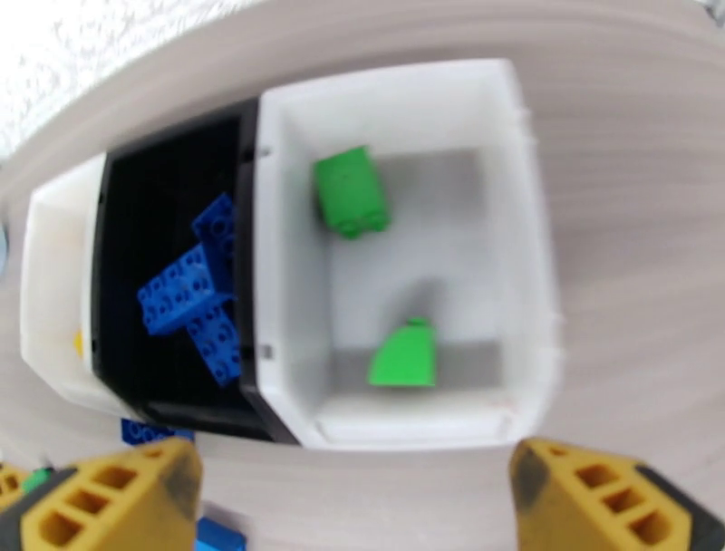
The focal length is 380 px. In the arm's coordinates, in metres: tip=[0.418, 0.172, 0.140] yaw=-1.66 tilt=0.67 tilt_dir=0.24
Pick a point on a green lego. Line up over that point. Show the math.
Green lego: at (351, 194)
Spot straight below the gripper: (412, 403)
Offset right in the picture ~ -0.029 m
Offset up in the picture ~ 0.107 m
Picture right, in the arm's axes = (cos(yaw), sin(yaw)) = (cos(-1.66), sin(-1.66)) = (-0.089, -0.996)
Picture up, in the arm's axes = (-sin(yaw), cos(yaw)) = (0.996, -0.089)
Move = offset right * picture right + offset up * picture up = -0.029 * (-0.089, -0.996) + 0.107 * (0.996, -0.089) = (0.109, 0.019) m
Goal = tip + move = (0.418, 0.172) + (0.109, 0.019) = (0.527, 0.191) m
Distance to move = sqrt(0.109**2 + 0.019**2) = 0.111 m
Lined up already (within 0.02 m)? 0.111 >= 0.02, so no
